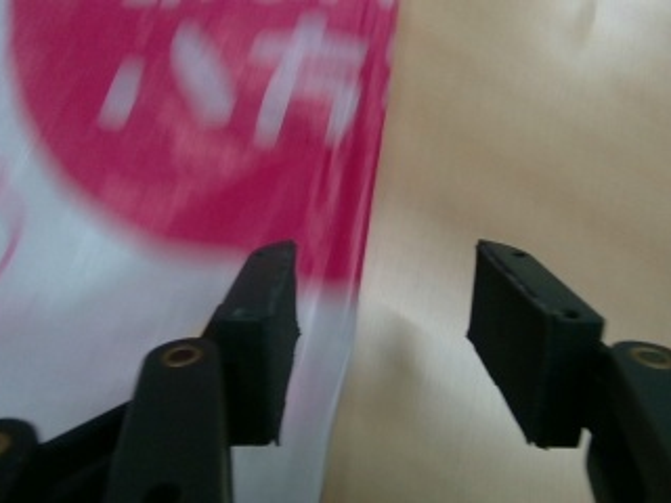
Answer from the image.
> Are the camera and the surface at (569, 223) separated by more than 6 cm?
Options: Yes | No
Yes
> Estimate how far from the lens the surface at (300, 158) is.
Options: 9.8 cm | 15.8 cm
15.8 cm
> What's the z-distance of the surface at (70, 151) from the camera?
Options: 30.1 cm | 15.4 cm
15.4 cm
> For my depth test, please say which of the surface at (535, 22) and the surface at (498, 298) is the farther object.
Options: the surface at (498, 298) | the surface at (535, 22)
the surface at (535, 22)
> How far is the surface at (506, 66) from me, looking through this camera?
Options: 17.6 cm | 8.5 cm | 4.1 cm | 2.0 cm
17.6 cm
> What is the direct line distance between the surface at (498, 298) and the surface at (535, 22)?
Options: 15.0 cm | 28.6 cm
15.0 cm
